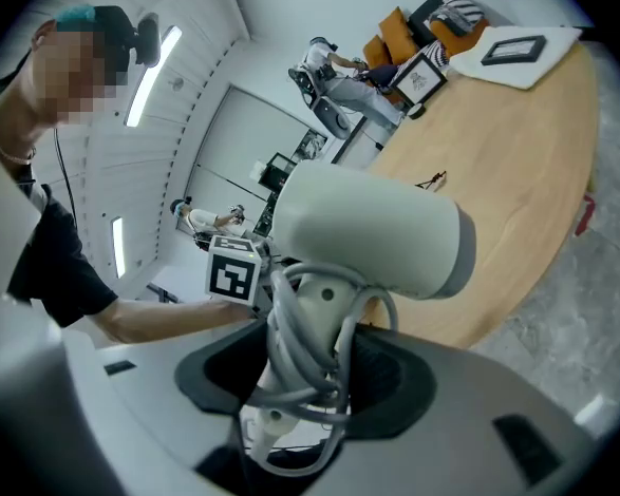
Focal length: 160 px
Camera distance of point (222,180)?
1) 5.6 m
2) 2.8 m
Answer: 2
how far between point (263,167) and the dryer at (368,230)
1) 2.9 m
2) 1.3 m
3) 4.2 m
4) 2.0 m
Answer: 1
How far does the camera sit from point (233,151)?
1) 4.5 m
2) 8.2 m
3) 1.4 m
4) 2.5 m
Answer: 4
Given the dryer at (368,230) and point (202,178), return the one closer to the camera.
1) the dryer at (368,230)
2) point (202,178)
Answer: 1
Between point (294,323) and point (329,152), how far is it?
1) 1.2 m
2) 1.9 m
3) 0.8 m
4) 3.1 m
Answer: 4
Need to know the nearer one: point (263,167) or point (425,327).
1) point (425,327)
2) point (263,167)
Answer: 1
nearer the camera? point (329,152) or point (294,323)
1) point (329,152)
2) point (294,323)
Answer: 2
